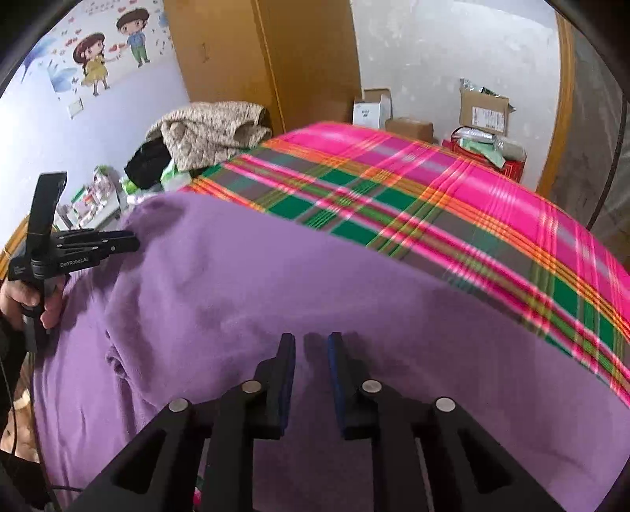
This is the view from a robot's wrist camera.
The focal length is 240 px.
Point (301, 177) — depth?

Approximately 282 mm.

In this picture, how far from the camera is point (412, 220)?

Depth: 207 mm.

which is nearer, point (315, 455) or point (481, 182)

That's point (315, 455).

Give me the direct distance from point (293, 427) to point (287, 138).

About 423 mm, straight-line.

